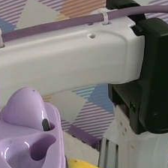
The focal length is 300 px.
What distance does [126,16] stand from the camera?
0.901 feet

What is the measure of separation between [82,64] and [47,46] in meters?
0.035

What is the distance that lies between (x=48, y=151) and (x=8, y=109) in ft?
0.066

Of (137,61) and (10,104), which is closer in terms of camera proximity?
(10,104)

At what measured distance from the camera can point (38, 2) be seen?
739 mm

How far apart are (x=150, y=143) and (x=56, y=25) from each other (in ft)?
0.609

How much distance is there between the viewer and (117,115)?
0.383m

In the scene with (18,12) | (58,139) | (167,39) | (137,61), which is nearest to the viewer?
(58,139)

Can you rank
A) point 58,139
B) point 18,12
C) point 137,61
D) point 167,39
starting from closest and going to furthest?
point 58,139, point 167,39, point 137,61, point 18,12

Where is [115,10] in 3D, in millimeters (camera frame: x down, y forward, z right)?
(-67, 274, 28)

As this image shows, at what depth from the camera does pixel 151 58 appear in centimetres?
26.1

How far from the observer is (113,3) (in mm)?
295

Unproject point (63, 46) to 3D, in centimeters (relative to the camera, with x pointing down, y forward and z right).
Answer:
(-3.0, 24.2, -1.7)

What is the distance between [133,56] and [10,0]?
567 millimetres

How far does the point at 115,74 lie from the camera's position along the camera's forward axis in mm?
275

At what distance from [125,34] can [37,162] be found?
192 mm

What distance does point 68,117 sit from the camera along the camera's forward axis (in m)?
0.849

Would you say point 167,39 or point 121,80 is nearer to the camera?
point 167,39

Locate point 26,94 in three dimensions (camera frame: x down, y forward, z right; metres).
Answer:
(0.003, 0.088, -0.017)

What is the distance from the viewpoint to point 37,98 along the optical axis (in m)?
0.089

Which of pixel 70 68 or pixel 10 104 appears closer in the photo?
pixel 10 104

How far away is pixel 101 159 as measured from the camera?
76.3 centimetres

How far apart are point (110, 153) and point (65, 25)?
0.602 m
